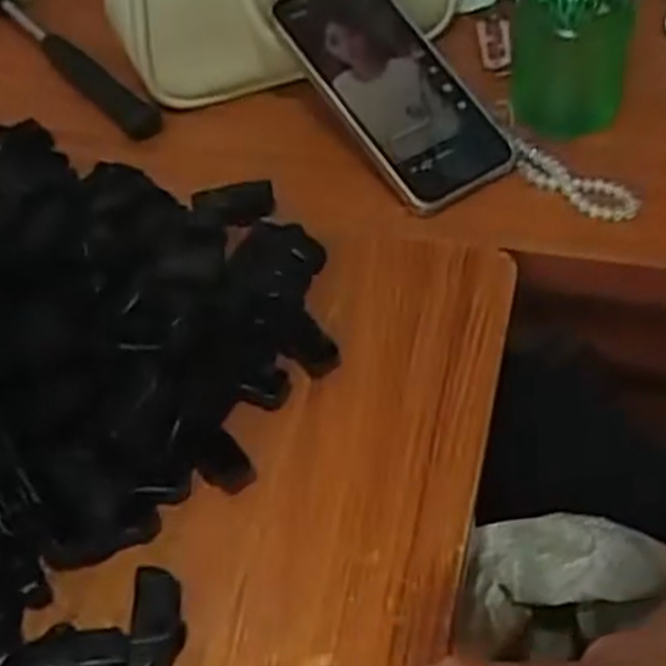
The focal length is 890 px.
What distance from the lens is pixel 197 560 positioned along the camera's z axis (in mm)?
385

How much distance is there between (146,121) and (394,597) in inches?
14.59

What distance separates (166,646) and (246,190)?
0.265 metres

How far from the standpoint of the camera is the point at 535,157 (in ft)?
1.749

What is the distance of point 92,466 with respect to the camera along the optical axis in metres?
0.382

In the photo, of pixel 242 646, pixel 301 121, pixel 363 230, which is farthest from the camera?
pixel 301 121

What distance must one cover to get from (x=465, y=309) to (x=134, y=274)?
0.563ft

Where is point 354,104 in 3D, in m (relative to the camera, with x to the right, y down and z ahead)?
(0.013, -0.135, 0.532)

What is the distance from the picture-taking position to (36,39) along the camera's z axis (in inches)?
26.16

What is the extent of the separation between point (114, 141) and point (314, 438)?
28.6cm

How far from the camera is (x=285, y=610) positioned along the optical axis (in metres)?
0.366

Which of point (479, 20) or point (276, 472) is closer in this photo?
point (276, 472)

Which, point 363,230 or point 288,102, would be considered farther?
point 288,102

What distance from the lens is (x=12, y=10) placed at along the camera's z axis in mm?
690

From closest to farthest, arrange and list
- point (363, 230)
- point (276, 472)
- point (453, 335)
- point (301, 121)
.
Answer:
point (276, 472)
point (453, 335)
point (363, 230)
point (301, 121)

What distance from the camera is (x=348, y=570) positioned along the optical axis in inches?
14.84

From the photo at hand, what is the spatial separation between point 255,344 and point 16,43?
365 mm

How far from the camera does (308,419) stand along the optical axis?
1.408 feet

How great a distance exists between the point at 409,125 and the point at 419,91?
0.023 m

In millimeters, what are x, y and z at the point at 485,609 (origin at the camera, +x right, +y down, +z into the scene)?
(85, 154, 484)

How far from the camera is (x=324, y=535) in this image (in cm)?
38.9

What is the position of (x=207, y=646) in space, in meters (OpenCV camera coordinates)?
(-0.051, 0.128, 0.359)

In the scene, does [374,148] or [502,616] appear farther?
[374,148]
